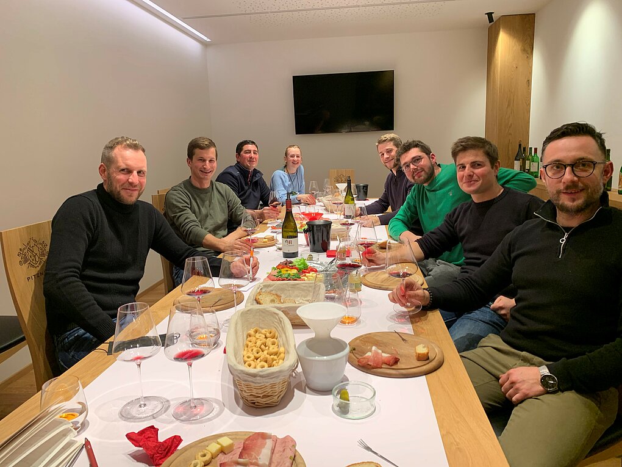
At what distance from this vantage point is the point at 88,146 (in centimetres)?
372

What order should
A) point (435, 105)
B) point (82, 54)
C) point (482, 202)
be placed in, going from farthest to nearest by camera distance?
point (435, 105)
point (82, 54)
point (482, 202)

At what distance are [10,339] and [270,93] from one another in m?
5.22

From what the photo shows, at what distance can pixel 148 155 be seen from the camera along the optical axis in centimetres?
473

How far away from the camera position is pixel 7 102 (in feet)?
9.32

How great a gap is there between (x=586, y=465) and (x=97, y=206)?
6.60 ft

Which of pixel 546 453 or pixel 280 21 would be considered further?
pixel 280 21

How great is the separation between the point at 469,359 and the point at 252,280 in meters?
0.88

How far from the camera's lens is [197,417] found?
923 mm

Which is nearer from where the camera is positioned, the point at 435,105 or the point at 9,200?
the point at 9,200

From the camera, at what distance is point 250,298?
1.37m

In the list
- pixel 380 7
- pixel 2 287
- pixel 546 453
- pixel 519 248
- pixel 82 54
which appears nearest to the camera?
pixel 546 453

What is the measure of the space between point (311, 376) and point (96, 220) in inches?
53.3

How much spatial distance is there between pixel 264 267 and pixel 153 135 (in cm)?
351

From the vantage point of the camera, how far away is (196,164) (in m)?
3.06

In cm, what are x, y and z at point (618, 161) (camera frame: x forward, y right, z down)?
(371, 263, -62)

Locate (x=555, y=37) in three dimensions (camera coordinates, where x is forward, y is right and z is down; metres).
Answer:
(4.84, 2.73, -2.19)

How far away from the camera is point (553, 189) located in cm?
148

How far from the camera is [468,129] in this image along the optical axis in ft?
21.0

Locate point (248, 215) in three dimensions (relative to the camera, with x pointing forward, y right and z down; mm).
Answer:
(2545, -367, -107)

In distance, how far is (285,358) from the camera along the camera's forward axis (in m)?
0.97

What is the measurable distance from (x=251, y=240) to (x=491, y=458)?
1.81 m

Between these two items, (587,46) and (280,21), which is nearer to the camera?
(587,46)
